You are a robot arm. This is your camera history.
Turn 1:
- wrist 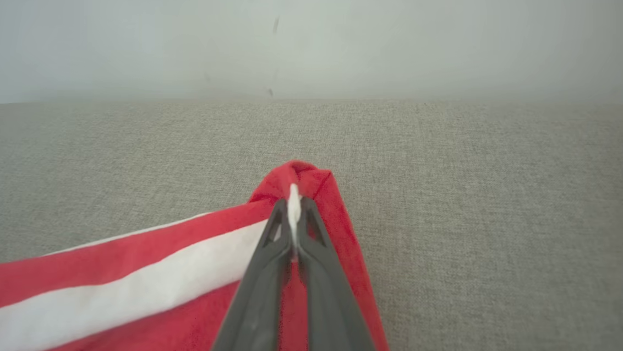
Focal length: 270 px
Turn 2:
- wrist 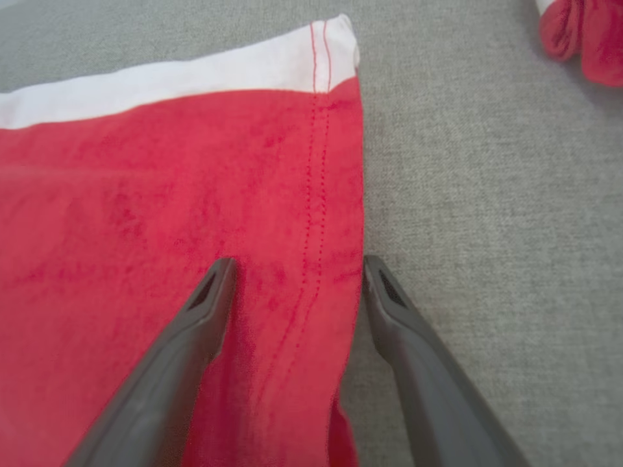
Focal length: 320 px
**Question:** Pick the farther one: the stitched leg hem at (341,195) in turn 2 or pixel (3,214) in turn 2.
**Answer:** pixel (3,214) in turn 2

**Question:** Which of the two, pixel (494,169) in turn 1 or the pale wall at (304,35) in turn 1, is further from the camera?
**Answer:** the pale wall at (304,35) in turn 1

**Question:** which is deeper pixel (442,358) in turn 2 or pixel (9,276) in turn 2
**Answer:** pixel (9,276) in turn 2

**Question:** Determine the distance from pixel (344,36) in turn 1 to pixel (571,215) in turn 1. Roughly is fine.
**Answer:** 28 cm

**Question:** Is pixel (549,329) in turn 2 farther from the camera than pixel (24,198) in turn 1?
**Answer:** nope

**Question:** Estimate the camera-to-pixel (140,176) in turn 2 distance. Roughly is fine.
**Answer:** 14 cm

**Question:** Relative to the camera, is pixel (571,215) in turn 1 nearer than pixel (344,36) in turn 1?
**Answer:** yep

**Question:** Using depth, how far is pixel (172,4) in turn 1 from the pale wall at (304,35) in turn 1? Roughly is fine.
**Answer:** 16 cm

